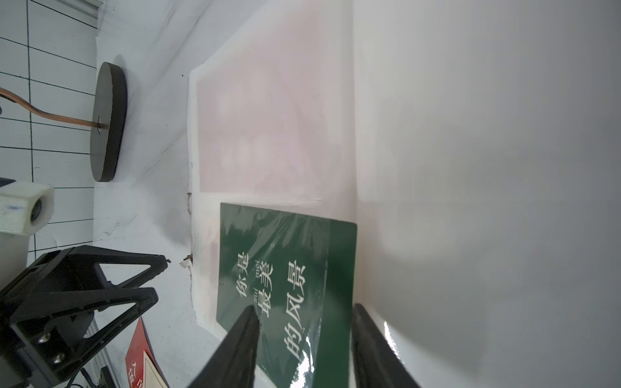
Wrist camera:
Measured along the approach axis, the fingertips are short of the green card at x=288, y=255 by 0.040 meters.
